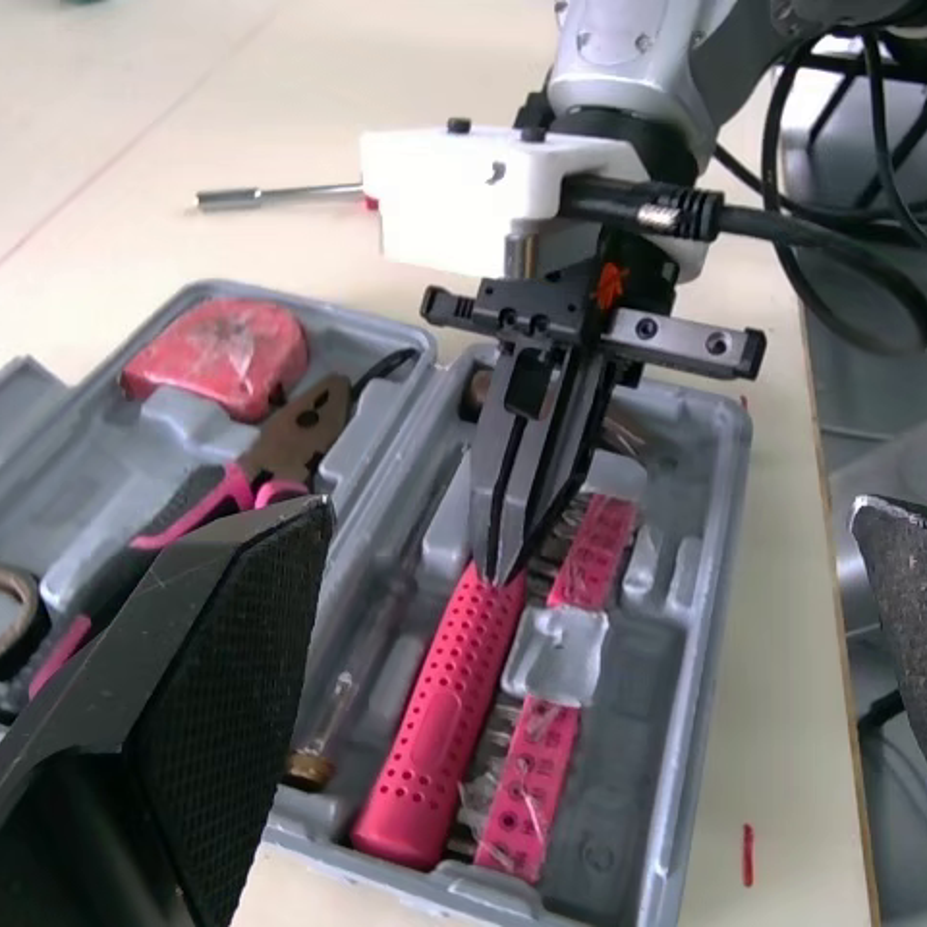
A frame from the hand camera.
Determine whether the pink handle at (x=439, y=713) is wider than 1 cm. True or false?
True
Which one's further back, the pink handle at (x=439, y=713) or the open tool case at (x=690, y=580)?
That's the open tool case.
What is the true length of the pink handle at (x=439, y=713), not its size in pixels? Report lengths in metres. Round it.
About 0.08 m, I think.
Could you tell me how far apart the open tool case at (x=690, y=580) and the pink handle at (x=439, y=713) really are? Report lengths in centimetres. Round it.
I'd say 8 cm.
